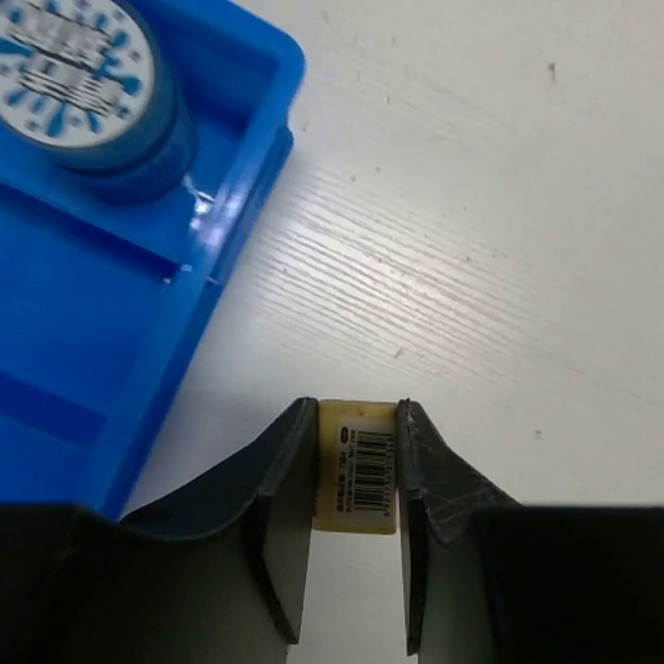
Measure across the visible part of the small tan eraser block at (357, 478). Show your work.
Real size ≈ 3.3 cm
Opposite edges: (355, 533), (362, 402)
Apparent size = sqrt((362 - 355)^2 + (533 - 402)^2) = 131 px
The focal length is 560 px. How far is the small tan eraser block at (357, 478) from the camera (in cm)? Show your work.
Depth = focal length * real size / apparent size = 560 * 3.3 / 131 = 14.1 cm
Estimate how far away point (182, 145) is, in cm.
25.1
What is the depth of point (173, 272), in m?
0.28
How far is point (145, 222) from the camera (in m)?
0.27
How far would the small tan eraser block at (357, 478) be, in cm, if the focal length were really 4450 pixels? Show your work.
Depth = focal length * real size / apparent size = 4450 * 3.3 / 131 = 112.1 cm
